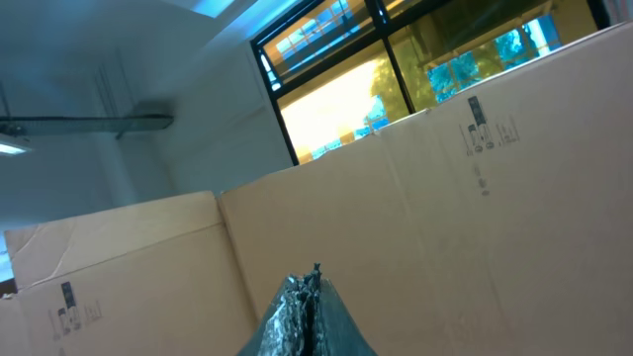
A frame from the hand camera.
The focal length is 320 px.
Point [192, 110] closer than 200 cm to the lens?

no

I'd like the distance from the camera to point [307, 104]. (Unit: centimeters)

approx. 327.2 cm

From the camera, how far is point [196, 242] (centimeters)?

approx. 118.9 cm

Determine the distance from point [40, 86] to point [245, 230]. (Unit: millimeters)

approx. 3582 mm

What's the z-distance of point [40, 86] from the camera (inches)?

approx. 131.5 in

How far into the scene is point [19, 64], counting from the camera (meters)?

approx. 3.094 m

